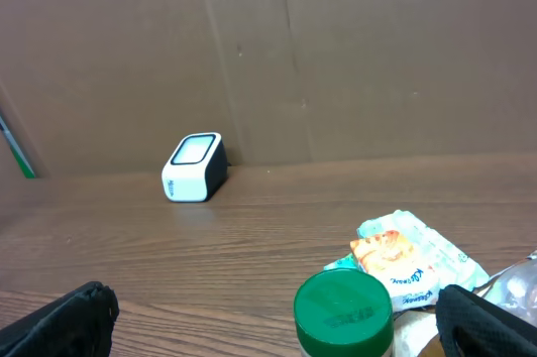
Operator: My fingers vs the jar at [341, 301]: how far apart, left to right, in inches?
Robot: Right 1.6 inches.
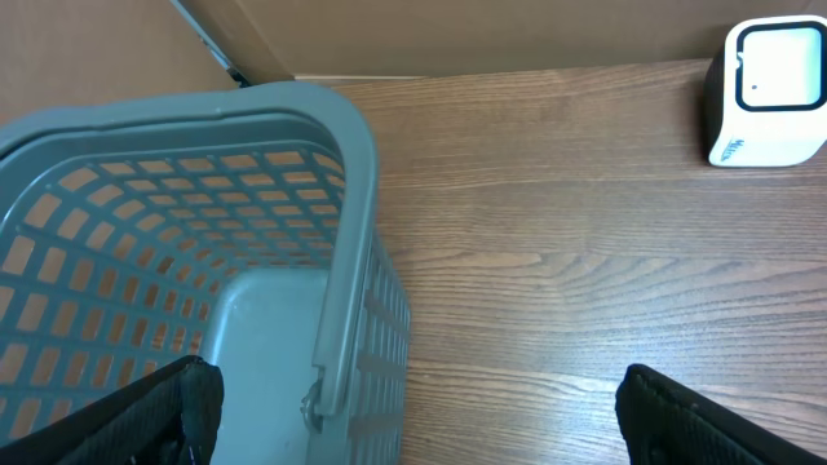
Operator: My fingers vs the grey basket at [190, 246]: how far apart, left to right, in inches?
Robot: Left 8.9 inches.
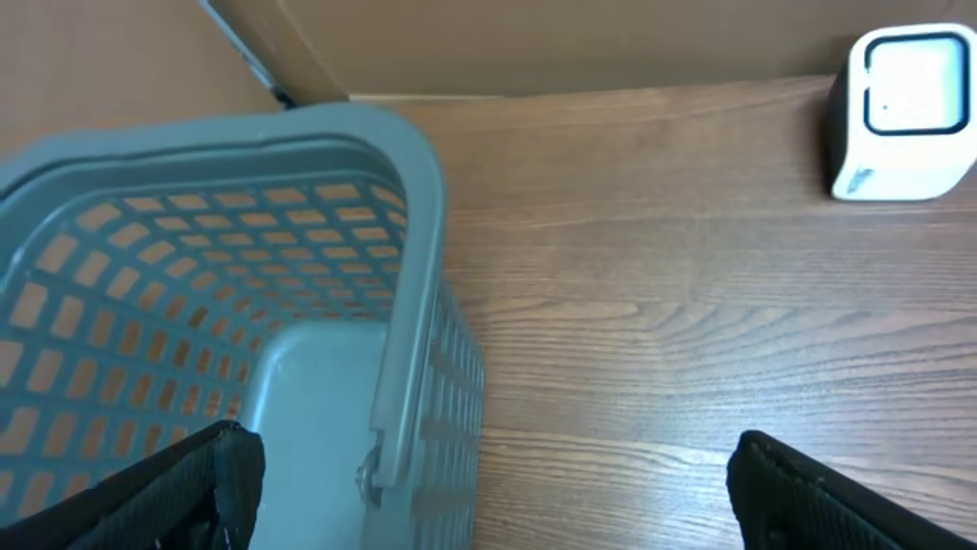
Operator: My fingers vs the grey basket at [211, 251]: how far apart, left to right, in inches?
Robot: Left 8.2 inches.
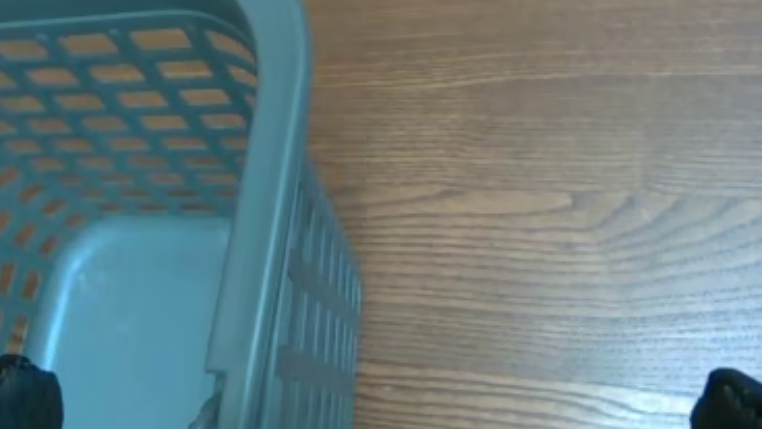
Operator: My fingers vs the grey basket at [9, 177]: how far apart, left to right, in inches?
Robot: Left 8.9 inches.
